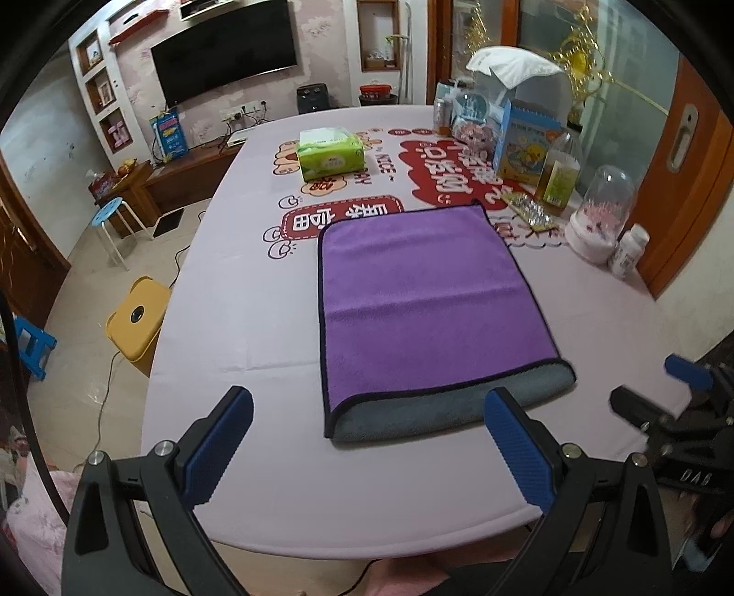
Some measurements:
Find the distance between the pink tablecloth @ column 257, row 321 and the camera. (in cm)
35.8
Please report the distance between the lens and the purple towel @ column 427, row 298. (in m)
0.358
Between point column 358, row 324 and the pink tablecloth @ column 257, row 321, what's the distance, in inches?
5.4
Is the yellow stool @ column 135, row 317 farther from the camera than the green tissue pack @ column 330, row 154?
Yes
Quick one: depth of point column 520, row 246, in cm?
41.3
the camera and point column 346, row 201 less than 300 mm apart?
No
